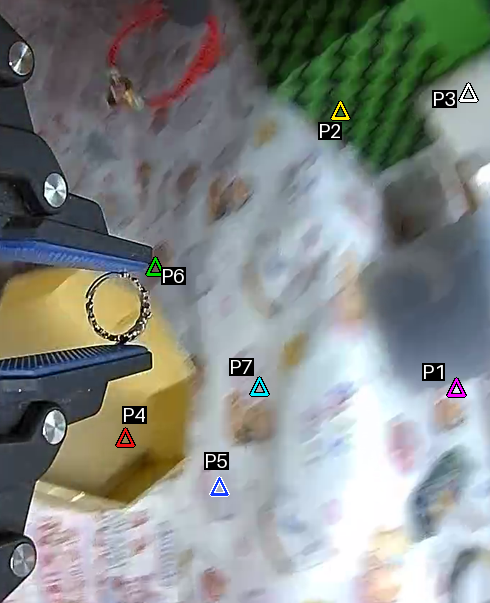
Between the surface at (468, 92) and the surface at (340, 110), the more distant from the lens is the surface at (340, 110).
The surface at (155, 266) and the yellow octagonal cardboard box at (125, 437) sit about 12 centimetres from each other.
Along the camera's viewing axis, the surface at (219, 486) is 23 centimetres out.
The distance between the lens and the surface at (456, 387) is 25 centimetres.
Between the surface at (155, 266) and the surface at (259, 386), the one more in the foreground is the surface at (259, 386).
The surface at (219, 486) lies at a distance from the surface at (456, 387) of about 16 centimetres.
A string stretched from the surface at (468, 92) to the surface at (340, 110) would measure 8 centimetres.
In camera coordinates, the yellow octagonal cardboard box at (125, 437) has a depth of 24 centimetres.
